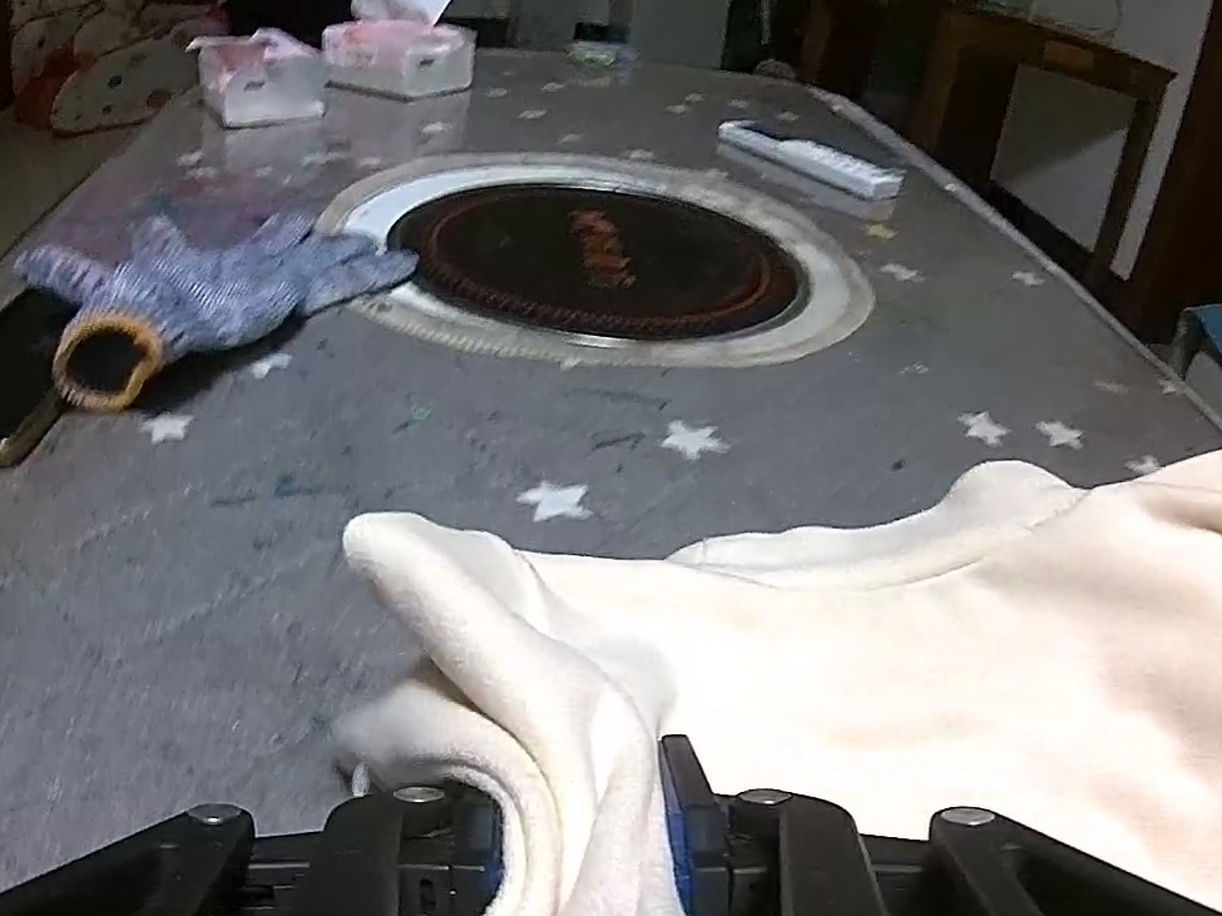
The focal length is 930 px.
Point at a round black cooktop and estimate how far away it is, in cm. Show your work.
Location: (545, 257)
Edge pixels: (393, 230), (802, 294)
Size in the image = sqrt((802 - 393)^2 + (294 - 230)^2) = 414 px
True size ≈ 23.4 cm
Distance = focal length * true size / size in the image = 930 * 23.4 / 414 = 52.6 cm
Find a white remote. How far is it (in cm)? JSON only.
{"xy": [845, 172], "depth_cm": 65.3}
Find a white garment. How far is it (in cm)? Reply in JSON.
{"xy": [1102, 669], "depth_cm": 16.5}
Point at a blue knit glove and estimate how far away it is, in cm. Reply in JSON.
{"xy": [128, 313], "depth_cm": 30.5}
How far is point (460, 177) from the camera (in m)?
0.59
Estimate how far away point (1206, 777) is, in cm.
15.1
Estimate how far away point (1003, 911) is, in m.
0.07
